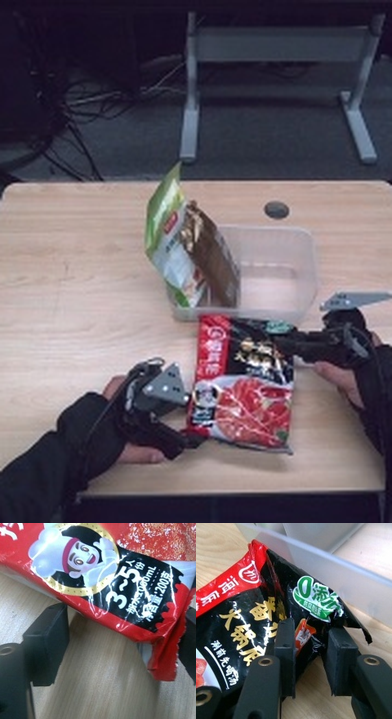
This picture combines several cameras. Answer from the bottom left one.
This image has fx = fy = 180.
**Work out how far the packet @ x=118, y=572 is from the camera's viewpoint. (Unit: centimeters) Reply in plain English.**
8 centimeters or so.

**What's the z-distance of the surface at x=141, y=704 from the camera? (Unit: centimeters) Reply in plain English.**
It's roughly 10 centimeters from the lens.

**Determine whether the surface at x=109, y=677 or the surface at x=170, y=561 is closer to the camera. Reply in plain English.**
The surface at x=170, y=561 is closer.

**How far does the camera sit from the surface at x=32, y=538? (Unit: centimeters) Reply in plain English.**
It's about 8 centimeters away.

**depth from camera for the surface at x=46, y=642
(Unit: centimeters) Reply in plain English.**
Its depth is about 7 centimeters.

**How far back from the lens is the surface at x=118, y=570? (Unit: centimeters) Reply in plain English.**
Roughly 8 centimeters.

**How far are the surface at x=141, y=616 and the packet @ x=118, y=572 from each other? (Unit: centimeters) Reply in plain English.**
Approximately 2 centimeters.

